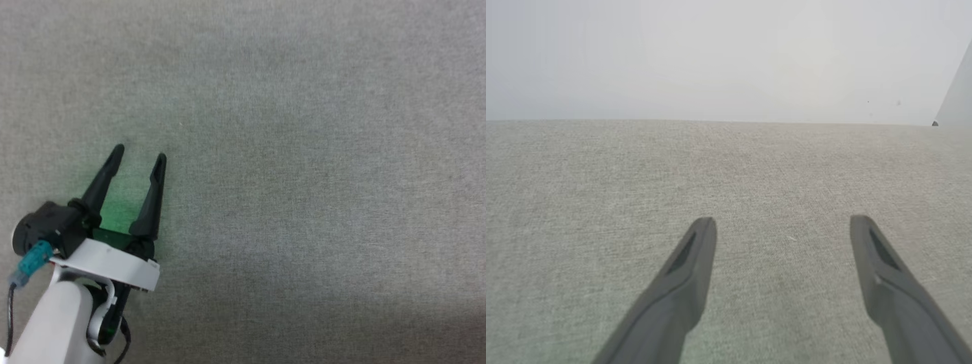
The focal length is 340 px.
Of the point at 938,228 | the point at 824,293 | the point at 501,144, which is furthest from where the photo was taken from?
the point at 501,144

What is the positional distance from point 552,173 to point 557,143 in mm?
46

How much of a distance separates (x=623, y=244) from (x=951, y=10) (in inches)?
24.60

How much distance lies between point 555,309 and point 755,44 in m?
0.453

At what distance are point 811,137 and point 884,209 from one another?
4.79 inches

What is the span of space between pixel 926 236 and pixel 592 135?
0.257 m

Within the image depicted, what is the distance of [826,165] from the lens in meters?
0.259

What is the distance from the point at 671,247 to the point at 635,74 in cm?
39.3

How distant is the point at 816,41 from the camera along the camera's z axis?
0.514 metres

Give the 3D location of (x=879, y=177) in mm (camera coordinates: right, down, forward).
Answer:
(116, -4, 245)

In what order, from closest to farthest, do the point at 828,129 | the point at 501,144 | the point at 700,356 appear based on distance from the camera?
1. the point at 700,356
2. the point at 501,144
3. the point at 828,129

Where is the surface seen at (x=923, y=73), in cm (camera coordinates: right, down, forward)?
(35.6, -20.3, 57.3)

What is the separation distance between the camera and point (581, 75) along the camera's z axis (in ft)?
1.638

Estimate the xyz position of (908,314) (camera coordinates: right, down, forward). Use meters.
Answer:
(0.038, 0.029, 0.066)

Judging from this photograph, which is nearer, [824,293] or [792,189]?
[824,293]

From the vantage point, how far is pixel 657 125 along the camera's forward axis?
1.028ft

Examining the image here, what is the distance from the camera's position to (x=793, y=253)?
176 mm

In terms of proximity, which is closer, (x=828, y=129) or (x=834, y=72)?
(x=828, y=129)

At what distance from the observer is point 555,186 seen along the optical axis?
218 mm

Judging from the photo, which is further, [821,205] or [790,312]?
[821,205]

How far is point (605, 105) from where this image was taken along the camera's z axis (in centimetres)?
52.9

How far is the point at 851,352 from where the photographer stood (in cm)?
13.3

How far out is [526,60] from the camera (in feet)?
1.569
